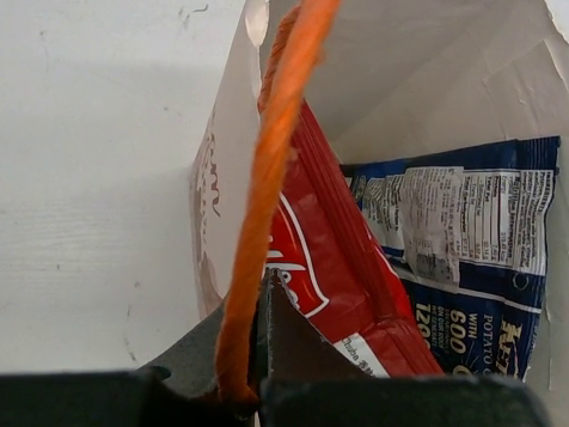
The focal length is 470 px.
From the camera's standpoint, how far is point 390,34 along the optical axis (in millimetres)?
211

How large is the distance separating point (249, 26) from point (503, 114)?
134mm

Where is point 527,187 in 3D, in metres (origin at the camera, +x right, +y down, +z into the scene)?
(0.111, -0.012, 0.210)

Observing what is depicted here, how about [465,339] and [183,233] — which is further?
[183,233]

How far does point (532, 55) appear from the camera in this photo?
197 millimetres

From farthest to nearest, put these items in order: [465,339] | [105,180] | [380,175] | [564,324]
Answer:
[105,180], [380,175], [465,339], [564,324]

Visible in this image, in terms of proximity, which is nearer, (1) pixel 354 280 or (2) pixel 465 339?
(1) pixel 354 280

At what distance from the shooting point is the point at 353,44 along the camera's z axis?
0.219m

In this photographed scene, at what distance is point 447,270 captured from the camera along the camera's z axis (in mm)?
250

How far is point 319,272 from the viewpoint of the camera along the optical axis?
0.198 metres

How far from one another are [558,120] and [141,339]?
0.320 meters

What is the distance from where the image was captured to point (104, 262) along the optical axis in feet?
1.227

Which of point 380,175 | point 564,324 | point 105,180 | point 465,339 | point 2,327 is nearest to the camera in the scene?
point 564,324

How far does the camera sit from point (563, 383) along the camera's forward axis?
0.198 metres

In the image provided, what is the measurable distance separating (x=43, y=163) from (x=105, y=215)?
0.066 meters

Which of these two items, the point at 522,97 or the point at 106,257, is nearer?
the point at 522,97

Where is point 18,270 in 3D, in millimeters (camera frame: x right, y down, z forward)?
(-204, 44, 358)

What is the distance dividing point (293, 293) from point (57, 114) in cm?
29.7

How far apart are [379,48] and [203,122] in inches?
8.97

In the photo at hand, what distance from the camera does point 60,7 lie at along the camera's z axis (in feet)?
1.337

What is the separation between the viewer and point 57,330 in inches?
14.03

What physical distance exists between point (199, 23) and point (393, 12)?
0.951 ft

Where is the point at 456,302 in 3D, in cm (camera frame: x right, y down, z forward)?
(8.9, 4.6, 24.3)
